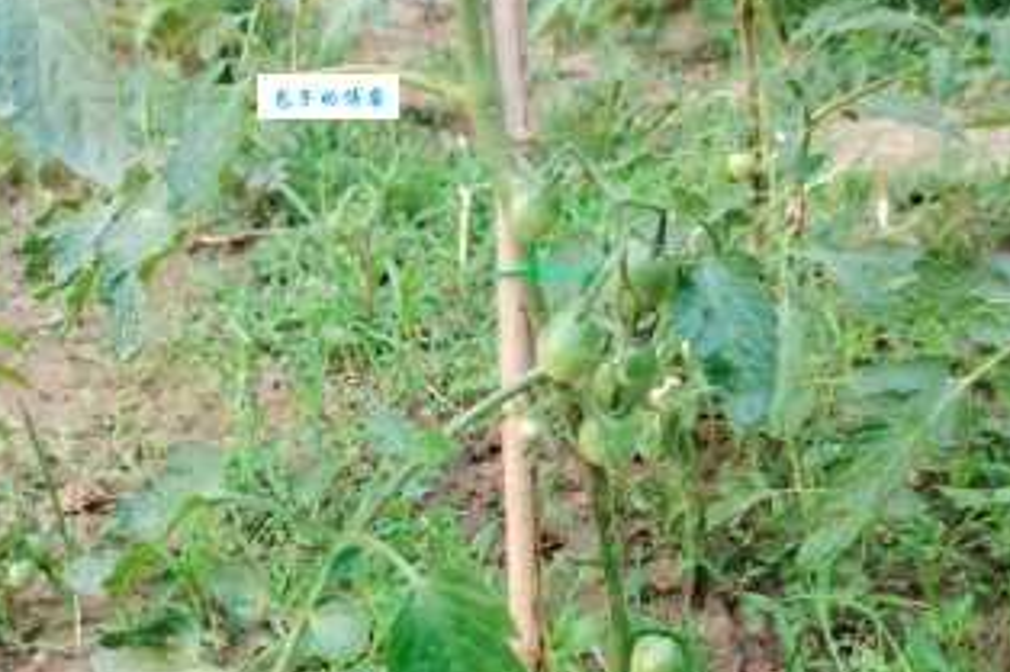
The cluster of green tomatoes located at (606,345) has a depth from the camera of 107.9 centimetres.
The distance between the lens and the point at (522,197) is 101.9 centimetres.
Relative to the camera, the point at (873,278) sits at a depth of 127.0 centimetres.
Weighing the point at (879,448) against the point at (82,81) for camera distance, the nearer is the point at (82,81).
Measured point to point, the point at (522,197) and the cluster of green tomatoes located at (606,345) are 9.1 centimetres apart.
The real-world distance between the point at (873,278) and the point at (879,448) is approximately 10.3 centimetres.
